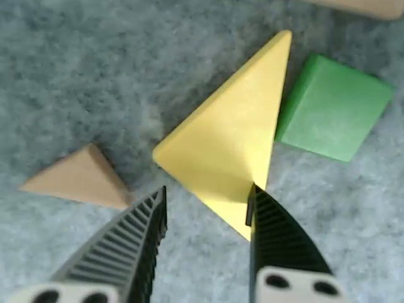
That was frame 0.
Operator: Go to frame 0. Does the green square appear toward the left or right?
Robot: right
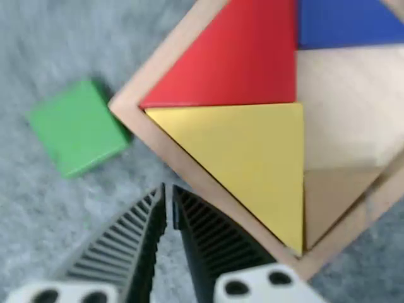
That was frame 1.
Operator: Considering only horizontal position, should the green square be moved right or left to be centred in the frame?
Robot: right
